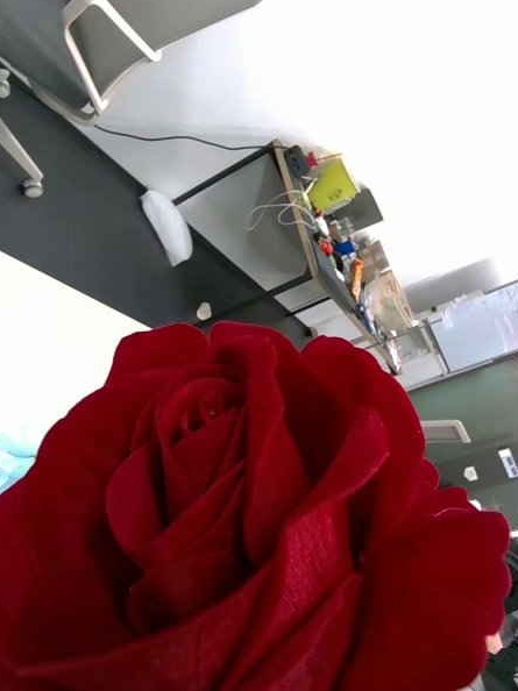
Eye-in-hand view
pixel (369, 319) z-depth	104 in
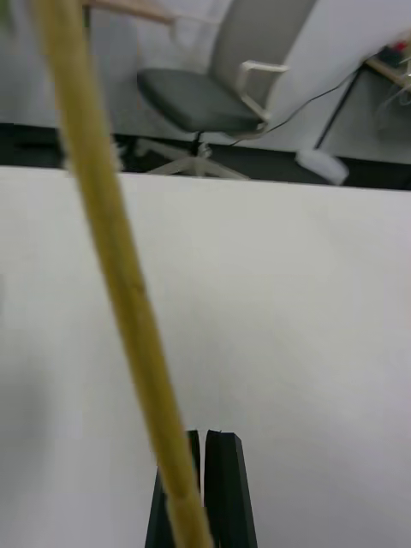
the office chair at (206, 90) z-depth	58 in
